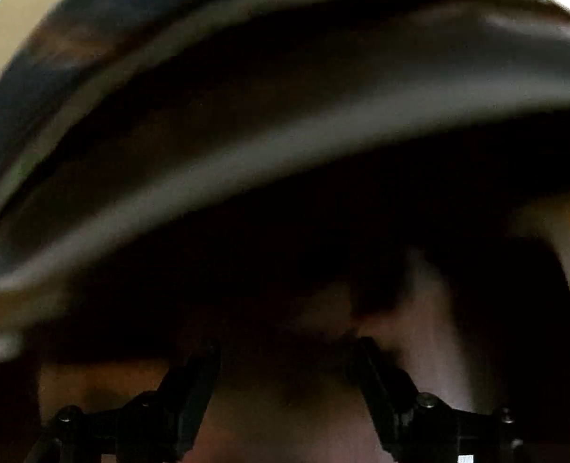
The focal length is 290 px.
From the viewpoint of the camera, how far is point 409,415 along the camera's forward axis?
6.1 cm

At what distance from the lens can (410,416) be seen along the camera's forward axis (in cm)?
6.0

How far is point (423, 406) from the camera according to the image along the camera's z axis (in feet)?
0.209

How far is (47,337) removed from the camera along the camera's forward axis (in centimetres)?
16.7

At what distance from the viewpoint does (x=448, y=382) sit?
10.4cm
